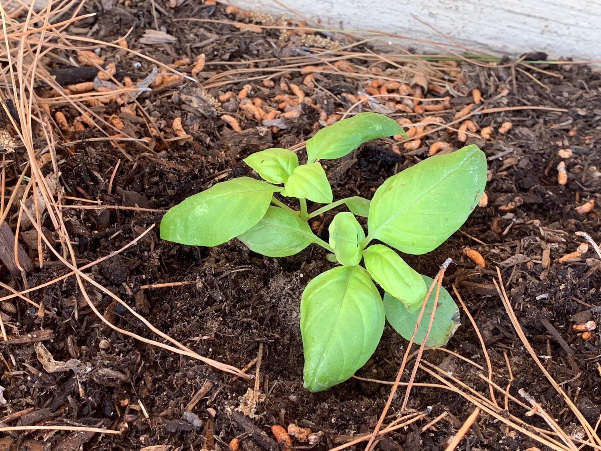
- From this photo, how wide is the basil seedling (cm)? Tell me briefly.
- The real-world width of the basil seedling is close to 11.8 cm.
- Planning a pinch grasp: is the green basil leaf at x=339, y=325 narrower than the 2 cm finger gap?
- no
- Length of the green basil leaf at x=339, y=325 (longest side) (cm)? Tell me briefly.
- The physical length of the green basil leaf at x=339, y=325 comes to roughly 5.1 cm.
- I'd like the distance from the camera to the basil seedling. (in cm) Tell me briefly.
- From the viewpoint of this photo, the basil seedling is 26.6 cm away.
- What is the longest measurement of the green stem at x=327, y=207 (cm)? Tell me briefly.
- From one end to the other, the green stem at x=327, y=207 is roughly 2.1 cm.
